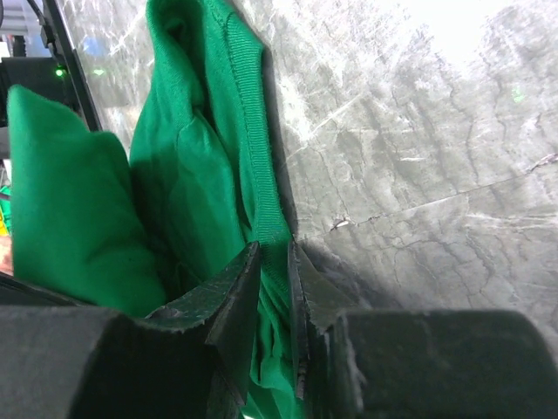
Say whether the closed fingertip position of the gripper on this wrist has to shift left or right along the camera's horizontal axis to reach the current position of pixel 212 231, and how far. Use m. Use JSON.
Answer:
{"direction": "left", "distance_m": 0.034}

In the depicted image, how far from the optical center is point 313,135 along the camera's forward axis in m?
0.13

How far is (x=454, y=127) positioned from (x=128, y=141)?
29.8cm

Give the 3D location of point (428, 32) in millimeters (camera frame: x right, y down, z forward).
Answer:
(36, -44, 85)

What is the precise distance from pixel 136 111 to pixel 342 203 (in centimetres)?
21.9

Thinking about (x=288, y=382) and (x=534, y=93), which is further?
(x=288, y=382)

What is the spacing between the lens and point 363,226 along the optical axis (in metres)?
0.12

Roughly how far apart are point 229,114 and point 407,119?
0.282 ft

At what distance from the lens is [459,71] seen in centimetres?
8.2

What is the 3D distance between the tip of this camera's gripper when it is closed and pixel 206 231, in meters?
0.05

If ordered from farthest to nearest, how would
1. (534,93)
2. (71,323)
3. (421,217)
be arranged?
(421,217), (534,93), (71,323)

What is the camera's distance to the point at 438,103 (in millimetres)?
88

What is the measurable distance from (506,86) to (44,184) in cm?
18.2

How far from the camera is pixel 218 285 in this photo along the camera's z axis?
0.10 metres

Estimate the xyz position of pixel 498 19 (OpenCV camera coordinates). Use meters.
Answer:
(0.046, -0.041, 0.073)

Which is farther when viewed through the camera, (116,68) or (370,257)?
(116,68)

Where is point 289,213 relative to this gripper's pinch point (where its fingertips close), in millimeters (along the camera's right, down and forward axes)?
(7, -16, 1)

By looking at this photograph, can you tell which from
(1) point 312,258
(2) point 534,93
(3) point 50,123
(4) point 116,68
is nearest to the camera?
(2) point 534,93

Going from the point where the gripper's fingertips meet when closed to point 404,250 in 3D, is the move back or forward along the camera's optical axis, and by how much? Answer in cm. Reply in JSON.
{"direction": "back", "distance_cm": 4.1}

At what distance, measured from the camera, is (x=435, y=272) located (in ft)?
0.33

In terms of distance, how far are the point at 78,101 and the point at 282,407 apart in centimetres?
41.1

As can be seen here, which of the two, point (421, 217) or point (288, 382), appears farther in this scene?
point (288, 382)

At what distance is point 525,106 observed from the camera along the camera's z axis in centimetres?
7.3

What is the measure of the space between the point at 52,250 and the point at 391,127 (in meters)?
0.15

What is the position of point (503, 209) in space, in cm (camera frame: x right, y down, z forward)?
(5.3, 0.0, 8.2)

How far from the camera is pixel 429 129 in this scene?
92 millimetres

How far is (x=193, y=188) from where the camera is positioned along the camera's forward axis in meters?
0.18
